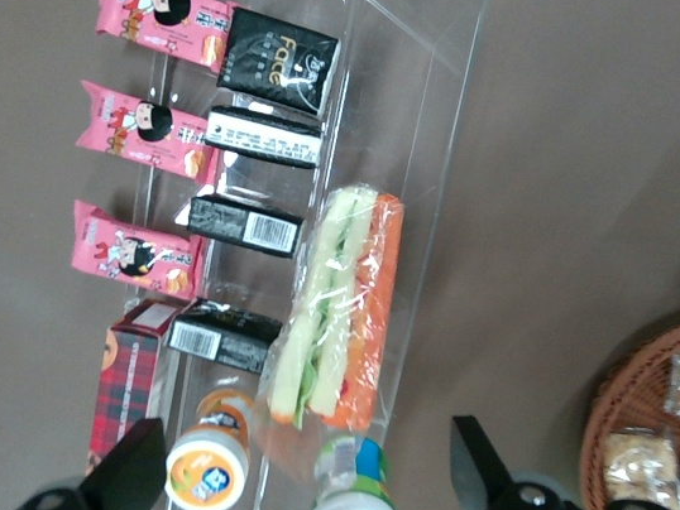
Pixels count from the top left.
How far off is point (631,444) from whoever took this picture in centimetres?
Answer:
44.7cm
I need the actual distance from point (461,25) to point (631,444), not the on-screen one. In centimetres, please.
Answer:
41.4cm
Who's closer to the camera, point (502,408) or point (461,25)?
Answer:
point (461,25)
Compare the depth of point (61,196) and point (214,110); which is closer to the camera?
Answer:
point (214,110)
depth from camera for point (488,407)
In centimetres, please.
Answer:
49.3cm
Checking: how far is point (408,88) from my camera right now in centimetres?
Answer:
43.8cm
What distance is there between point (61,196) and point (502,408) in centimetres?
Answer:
48.1cm
